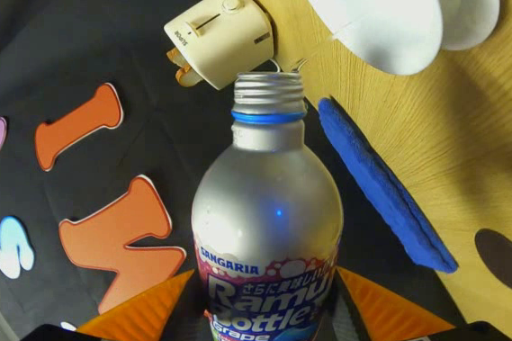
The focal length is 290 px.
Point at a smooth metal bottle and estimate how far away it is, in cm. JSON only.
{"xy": [265, 206], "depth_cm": 9.1}
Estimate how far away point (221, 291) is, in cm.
10.1
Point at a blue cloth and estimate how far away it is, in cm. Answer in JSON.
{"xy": [386, 192], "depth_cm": 36.5}
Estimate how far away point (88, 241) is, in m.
0.489
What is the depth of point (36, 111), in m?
0.555
